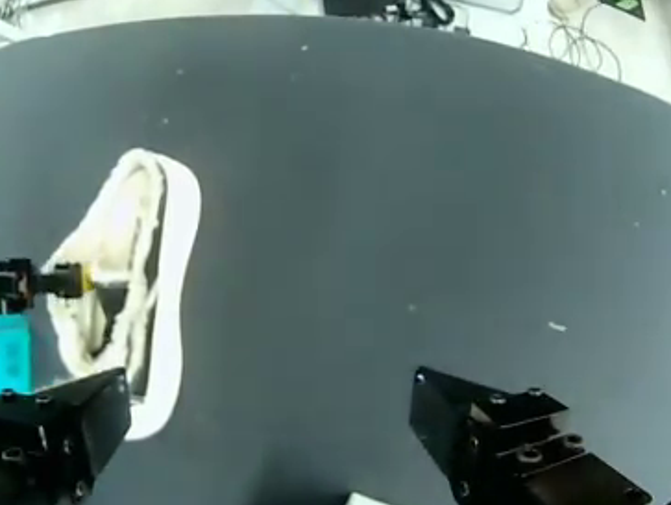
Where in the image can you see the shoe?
(132,270)

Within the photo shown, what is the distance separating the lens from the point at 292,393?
303 millimetres

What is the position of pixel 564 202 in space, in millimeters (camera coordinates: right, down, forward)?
(177, -35, 260)

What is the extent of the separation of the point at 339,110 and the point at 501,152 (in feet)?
0.429

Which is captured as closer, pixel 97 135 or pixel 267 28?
pixel 267 28

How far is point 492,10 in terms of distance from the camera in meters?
0.867

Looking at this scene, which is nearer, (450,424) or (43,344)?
(450,424)

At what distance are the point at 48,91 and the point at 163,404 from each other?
0.410m

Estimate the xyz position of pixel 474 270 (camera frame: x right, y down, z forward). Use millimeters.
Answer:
(102, 14, 275)

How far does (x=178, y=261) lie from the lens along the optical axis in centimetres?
31.3

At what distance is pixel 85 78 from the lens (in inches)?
13.96

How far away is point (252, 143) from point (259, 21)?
0.399ft

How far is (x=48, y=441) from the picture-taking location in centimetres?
5.5

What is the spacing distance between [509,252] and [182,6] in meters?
1.418

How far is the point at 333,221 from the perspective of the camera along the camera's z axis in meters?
0.296

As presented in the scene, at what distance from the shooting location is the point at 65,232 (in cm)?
35.7

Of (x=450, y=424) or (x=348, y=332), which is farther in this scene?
(x=348, y=332)

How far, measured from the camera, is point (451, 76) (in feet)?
0.908
